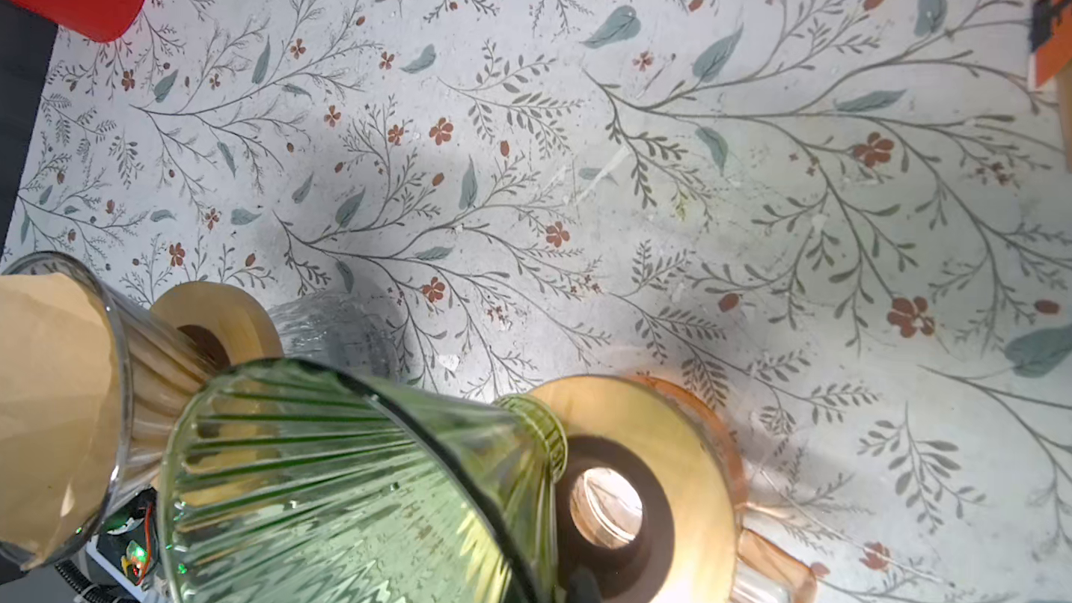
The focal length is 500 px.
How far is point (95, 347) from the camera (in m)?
0.183
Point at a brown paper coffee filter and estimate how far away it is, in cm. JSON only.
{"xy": [34, 373], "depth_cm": 19.4}
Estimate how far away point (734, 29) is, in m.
0.266
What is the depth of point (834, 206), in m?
0.245
